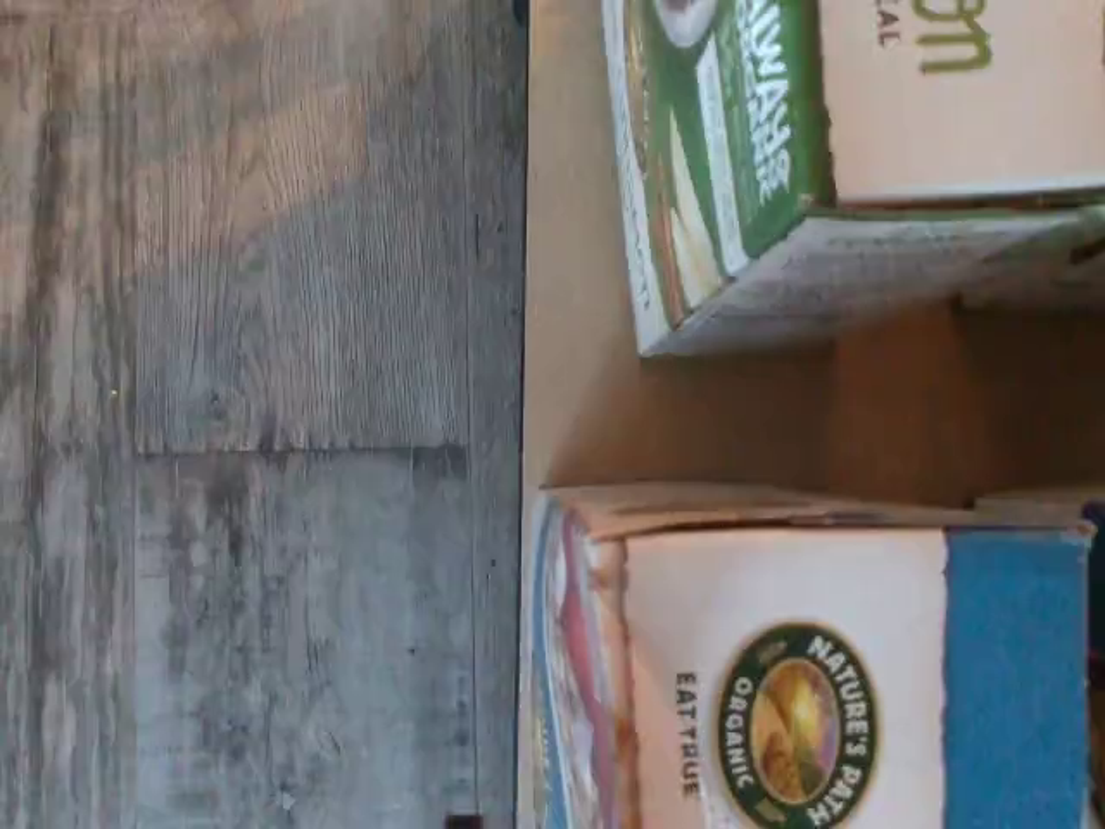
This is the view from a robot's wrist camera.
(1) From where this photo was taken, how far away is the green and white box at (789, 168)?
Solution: Approximately 13.8 centimeters.
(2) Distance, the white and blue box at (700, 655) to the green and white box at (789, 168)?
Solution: They're about 6.5 centimeters apart.
